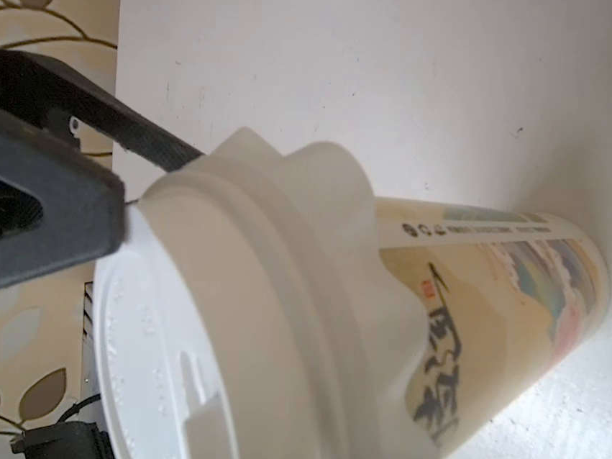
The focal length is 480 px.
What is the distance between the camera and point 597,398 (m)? 0.202m.
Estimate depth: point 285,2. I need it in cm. 32.8cm.
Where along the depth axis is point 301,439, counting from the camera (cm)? 7.9cm.
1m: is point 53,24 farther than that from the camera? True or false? False.
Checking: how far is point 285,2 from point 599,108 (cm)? 20.8cm.
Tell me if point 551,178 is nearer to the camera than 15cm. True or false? False.
